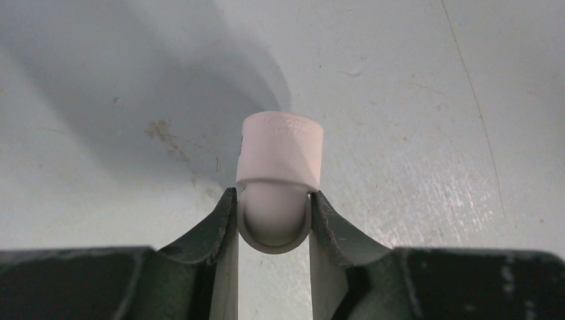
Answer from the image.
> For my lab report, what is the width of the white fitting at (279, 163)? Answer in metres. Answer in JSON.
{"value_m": 0.035}
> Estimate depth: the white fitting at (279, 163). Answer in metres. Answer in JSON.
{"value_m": 0.115}
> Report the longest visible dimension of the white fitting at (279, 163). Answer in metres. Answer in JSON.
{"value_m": 0.059}
